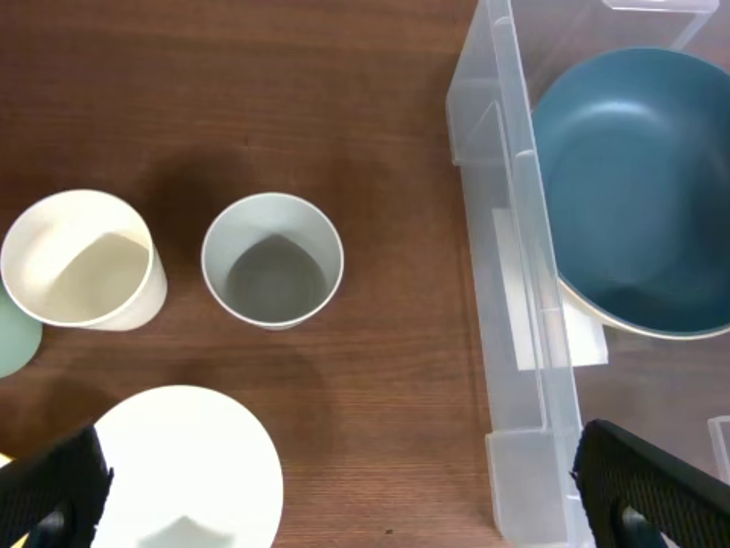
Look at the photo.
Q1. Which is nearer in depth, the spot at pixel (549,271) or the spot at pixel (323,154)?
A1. The spot at pixel (549,271), by the look of it.

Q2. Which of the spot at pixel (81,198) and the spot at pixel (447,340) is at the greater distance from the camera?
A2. I think the spot at pixel (447,340).

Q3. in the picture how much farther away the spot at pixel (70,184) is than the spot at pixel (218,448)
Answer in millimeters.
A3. The gap is 47mm.

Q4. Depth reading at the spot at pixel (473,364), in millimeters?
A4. Depth: 358mm.

